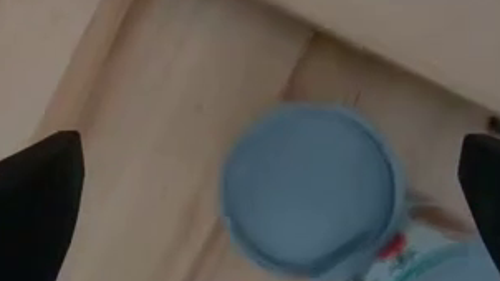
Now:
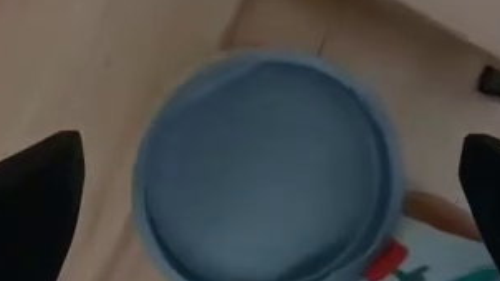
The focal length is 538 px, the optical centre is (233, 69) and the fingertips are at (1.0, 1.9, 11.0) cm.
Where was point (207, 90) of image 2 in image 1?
[265, 130]
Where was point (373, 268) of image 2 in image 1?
[383, 252]
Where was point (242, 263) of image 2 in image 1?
[295, 247]
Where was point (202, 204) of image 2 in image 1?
[267, 206]
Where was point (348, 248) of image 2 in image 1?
[368, 238]
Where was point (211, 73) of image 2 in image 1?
[270, 118]
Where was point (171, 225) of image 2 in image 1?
[246, 220]
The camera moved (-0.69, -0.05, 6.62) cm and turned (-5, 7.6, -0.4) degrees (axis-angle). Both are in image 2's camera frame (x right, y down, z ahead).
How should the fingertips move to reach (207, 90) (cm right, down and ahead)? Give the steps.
In image 1: (265, 130)
Lens distortion: small, but the point shifts too little to triangulate reliably
Estimated depth ~ 12.7 cm
Right of the camera = (x - centre x) * depth / focal length = (207 - 233) * 12.7 / 538 = -0.6 cm
Down from the camera = (y - centre y) * depth / focal length = (90 - 69) * 12.7 / 538 = 0.5 cm
Offset = (right, down, depth) - fingertips = (-0.6, 0.5, 12.7) - (1.0, 1.9, 11.0) = (-1.6, -1.4, 1.7) cm
Between the fingers? no
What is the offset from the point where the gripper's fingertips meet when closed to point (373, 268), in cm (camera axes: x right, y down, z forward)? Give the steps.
In image 1: (383, 252)
Lens distortion: small
Corrected for the turn = (383, 252) rotated by (5, -7.6, 0.4) degrees = (305, 198)
Disparity in y = 198 - 268 = -70 px
Pixels from centre = 198 - 69 = 129 px
Depth = (focal length * move down - pixels from centre * move ahead) / disparity = (538 * (-0.05) - 129 * 6.62) / (-70) = (-26.9 - 853.98) / (-70) = -880.88 / (-70) = 12.6 cm
Right of the camera = (x - centre x) * depth / focal length = (373 - 233) * 12.6 / 538 = 3.3 cm
Down from the camera = (y - centre y) * depth / focal length = (268 - 69) * 12.6 / 538 = 4.7 cm
Offset = (right, down, depth) - fingertips = (3.3, 4.7, 12.6) - (1.0, 1.9, 11.0) = (2.3, 2.8, 1.6) cm
Between the fingers? no
